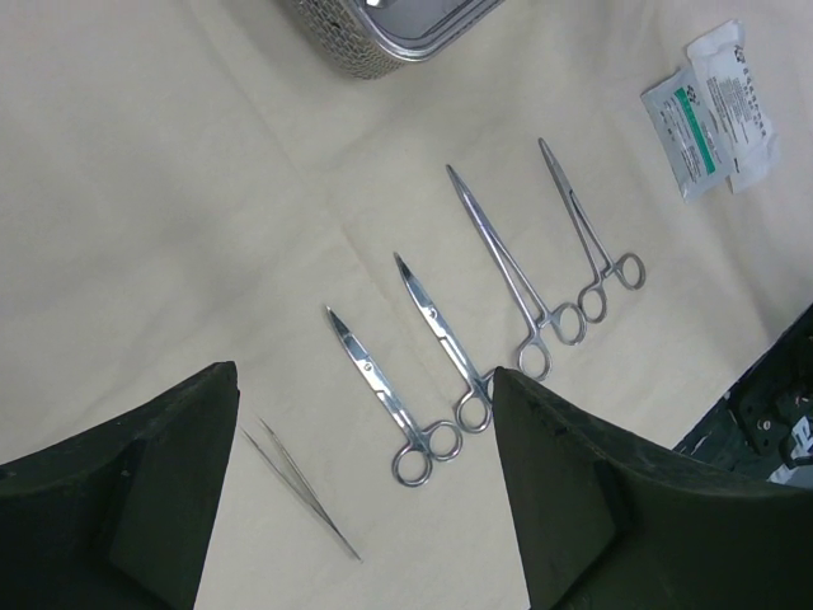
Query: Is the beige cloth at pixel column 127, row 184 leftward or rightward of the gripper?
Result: left
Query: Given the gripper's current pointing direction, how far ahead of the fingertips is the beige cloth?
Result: 0.151 metres
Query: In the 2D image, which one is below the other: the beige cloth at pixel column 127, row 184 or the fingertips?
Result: the fingertips
